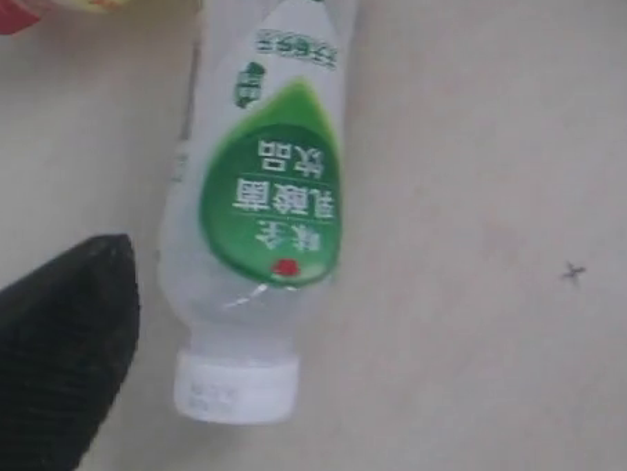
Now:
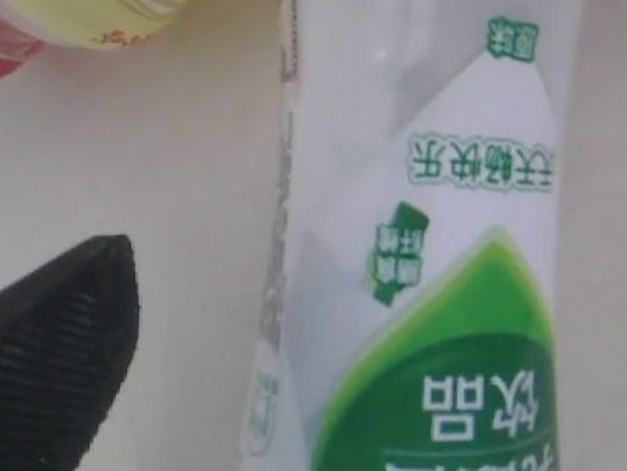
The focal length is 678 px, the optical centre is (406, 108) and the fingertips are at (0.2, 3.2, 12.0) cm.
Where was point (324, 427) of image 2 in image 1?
[210, 167]
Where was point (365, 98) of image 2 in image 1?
[235, 13]
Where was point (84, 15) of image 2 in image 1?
out of view
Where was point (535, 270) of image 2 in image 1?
[322, 102]
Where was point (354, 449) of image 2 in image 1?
[224, 173]
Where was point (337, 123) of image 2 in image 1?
[222, 26]
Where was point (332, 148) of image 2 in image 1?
[218, 38]
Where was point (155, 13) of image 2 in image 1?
out of view
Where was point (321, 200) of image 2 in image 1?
[212, 63]
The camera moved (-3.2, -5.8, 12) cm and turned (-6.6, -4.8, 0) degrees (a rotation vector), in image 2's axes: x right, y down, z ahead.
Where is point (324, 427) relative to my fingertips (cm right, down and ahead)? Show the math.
Match in image 1: (210, 167)
Lens distortion: small
Without the rotation = (210, 167) rotated by (6.6, 4.8, 0) degrees = (271, 88)
Shift in y = 88 - 427 = -339 px
Pixels from centre = 88 - 108 = -20 px
Depth = (focal length * move down - pixels from centre * move ahead) / shift = (678 * (-5.8) - (-20) * 12) / (-339) = (-3932.4 - (-240)) / (-339) = -3692.4 / (-339) = 10.9 cm
Right of the camera = (x - centre x) * depth / focal length = (324 - 406) * 10.9 / 678 = -1.3 cm
Down from the camera = (y - centre y) * depth / focal length = (427 - 108) * 10.9 / 678 = 5.1 cm
From the fingertips = (right, down, depth) - fingertips = (-1.3, 5.1, 10.9) - (0.2, 3.2, 12.0) = (-1.5, 1.9, -1.1) cm
Between the fingers? maybe
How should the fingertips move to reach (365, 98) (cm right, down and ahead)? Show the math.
Match in image 1: (235, 13)
Lens distortion: small
Without the rotation = (235, 13) rotated by (6.6, 4.8, 0) degrees = (291, -66)
Shift in y = -66 - 98 = -164 px
Pixels from centre = -66 - 108 = -174 px
Depth = (focal length * move down - pixels from centre * move ahead) / shift = (678 * (-5.8) - (-174) * 12) / (-164) = (-3932.4 - (-2088)) / (-164) = -1844.4 / (-164) = 11.2 cm
Right of the camera = (x - centre x) * depth / focal length = (365 - 406) * 11.2 / 678 = -0.7 cm
Down from the camera = (y - centre y) * depth / focal length = (98 - 108) * 11.2 / 678 = -0.2 cm
From the fingertips = (right, down, depth) - fingertips = (-0.7, -0.2, 11.2) - (0.2, 3.2, 12.0) = (-0.9, -3.4, -0.8) cm
Between the fingers? no
